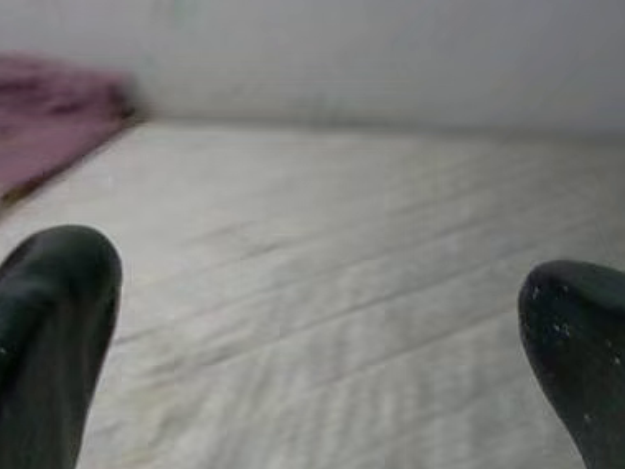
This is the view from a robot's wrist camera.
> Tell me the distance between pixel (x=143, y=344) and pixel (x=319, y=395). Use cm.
21.7 cm
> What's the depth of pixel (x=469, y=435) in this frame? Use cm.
63.7 cm
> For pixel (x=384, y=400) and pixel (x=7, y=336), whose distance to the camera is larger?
pixel (x=384, y=400)
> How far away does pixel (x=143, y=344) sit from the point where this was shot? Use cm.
75.7 cm
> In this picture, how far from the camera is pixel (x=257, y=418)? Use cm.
65.2 cm
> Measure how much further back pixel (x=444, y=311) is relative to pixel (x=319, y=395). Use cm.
13.9 cm
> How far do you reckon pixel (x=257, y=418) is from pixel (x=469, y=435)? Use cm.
20.3 cm
